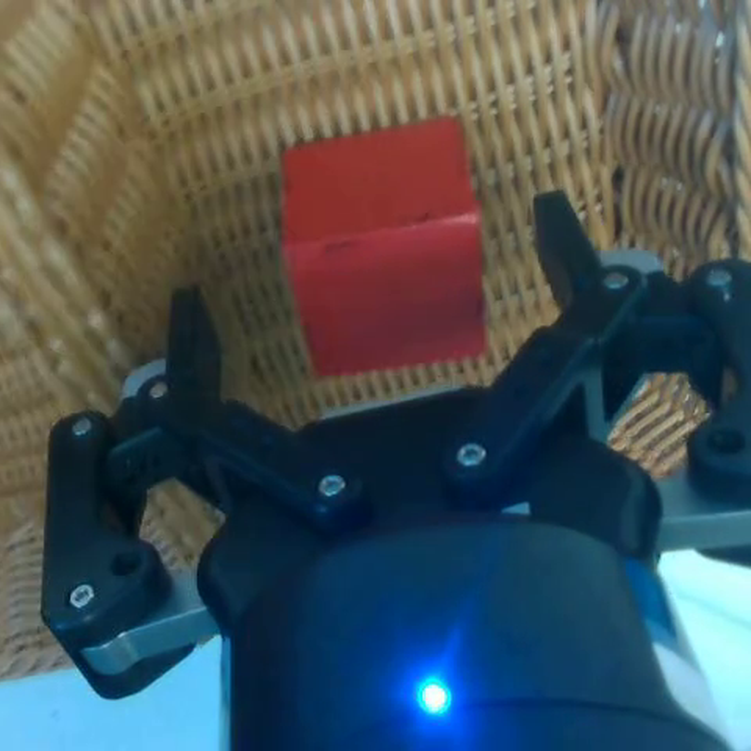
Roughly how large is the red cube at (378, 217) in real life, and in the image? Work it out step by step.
True span: about 6.7 cm
Edge pixels: (363, 134), (407, 365)
Span in the image = sqrt((407 - 363)^2 + (365 - 134)^2) = 235 px
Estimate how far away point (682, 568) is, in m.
0.45
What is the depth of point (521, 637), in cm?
10.6
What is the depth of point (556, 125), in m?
0.28
